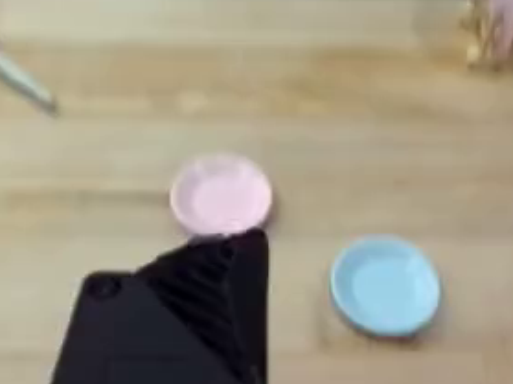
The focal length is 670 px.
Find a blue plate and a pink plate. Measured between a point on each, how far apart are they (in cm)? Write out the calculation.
Blue plate: pixel (383, 282), depth ≈ 49.2 cm
Pink plate: pixel (221, 193), depth ≈ 52.9 cm
Difference in the image plane ≈ 13.8 cm
Depth difference = 52.9 - 49.2 = 3.7 cm
Distance = √(difference in the image plane² + depth difference²) = √(13.8² + 3.7²) = 14.3 cm
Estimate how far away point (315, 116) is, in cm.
59.1
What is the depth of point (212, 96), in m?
0.601
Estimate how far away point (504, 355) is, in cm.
46.8
